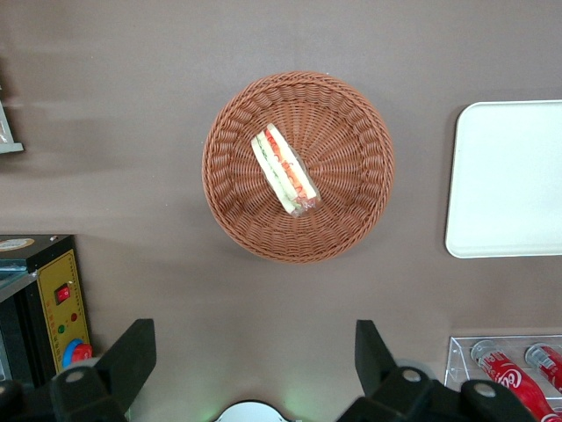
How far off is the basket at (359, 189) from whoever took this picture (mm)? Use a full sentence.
The depth of the basket at (359, 189) is 566 millimeters.

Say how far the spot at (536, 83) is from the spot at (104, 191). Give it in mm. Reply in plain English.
Straight-line distance, the spot at (536, 83) to the spot at (104, 191): 730 millimeters.

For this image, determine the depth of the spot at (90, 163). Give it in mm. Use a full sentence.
Relative to the camera, the spot at (90, 163) sits at a depth of 569 millimeters.

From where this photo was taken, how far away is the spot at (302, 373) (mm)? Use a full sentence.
In this image, the depth of the spot at (302, 373) is roughly 679 millimeters.

